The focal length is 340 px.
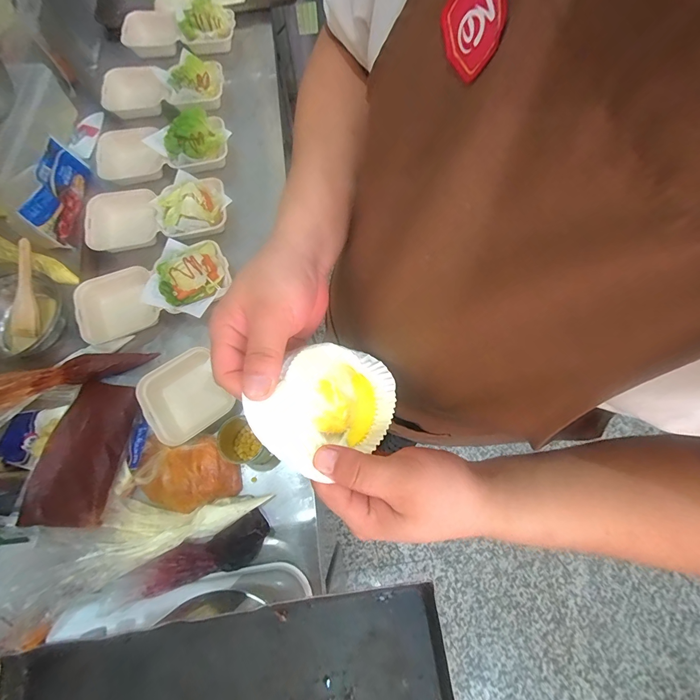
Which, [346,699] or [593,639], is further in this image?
[593,639]

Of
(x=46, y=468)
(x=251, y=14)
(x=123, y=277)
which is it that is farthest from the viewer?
(x=251, y=14)

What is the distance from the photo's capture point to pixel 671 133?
131 mm

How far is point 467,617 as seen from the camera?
3.987ft

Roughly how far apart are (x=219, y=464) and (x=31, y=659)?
0.288 metres

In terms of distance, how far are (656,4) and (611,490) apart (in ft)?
0.886

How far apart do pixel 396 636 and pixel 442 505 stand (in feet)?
0.640

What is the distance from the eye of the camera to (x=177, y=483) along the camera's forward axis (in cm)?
56.2

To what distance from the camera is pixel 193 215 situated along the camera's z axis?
0.750m

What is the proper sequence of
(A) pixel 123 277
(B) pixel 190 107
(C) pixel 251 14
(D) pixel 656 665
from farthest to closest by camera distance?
(D) pixel 656 665
(C) pixel 251 14
(B) pixel 190 107
(A) pixel 123 277

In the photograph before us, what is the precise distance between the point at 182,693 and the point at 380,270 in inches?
16.90

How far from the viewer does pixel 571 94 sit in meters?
0.151

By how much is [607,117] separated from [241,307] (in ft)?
0.738

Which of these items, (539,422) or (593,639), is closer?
(539,422)

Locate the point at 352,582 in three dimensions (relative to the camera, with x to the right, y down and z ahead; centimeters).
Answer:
(0.7, 84.7, 125.8)

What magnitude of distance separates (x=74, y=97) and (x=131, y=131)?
31.4cm

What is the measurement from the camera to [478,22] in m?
0.174

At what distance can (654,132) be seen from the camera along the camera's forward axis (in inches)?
5.33

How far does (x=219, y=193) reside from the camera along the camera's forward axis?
2.566 feet

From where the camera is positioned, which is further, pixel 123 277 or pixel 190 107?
pixel 190 107

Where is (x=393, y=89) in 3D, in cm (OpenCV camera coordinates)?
(2.9, -17.5, 23.1)

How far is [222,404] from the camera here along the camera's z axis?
0.664 meters

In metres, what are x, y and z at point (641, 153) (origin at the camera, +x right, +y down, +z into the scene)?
(0.120, -0.081, 0.142)
